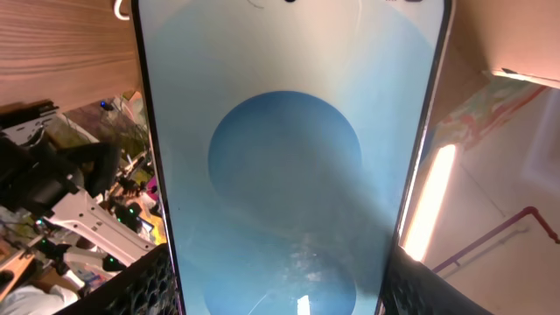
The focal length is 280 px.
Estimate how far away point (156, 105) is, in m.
0.07
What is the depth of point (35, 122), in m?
0.50
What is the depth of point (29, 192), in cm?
42.1
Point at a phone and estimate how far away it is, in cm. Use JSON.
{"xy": [290, 81], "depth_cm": 6.9}
